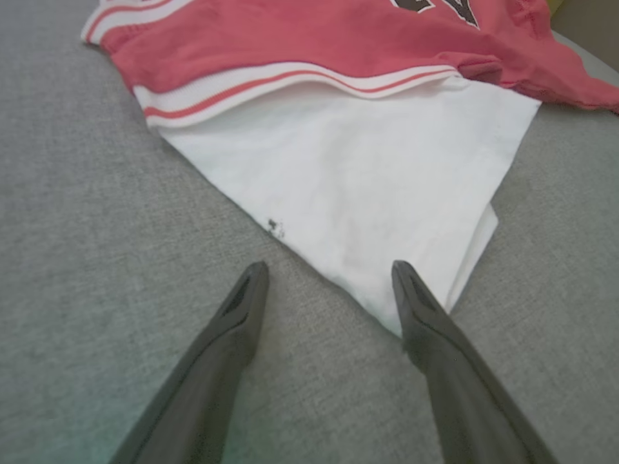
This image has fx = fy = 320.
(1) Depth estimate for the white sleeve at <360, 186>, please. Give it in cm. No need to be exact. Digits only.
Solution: 13
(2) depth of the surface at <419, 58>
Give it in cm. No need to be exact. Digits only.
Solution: 18
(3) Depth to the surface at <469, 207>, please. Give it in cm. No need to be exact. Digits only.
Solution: 13
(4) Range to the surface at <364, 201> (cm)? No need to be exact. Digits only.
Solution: 12
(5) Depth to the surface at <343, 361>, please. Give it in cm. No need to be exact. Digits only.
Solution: 9
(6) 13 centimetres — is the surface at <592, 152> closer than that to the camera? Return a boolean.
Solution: False
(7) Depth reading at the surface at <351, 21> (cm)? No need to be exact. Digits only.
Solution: 18
